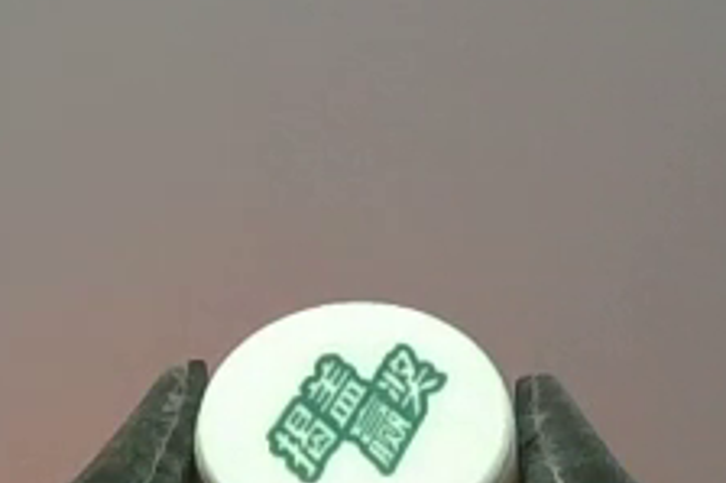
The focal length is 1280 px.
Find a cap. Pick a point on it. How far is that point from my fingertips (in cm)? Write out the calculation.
Where the fingertips would meet: pixel (384, 410), depth ~ 14.9 cm
Cap: pixel (354, 445), depth ~ 11.6 cm
Ahead = object depth - fingertip depth = 11.6 - 14.9 = -3.3 cm
Right of the fingertips ~ -0.1 cm
Down from the fingertips ~ -0.1 cm
Straight-line distance = sqrt(ahead**2 + right**2 + down**2) = sqrt((-3.3)**2 + (-0.1)**2 + (-0.1)**2) = 3.3 cm
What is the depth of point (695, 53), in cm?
50.5
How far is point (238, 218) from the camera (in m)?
0.461
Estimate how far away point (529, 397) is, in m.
0.135
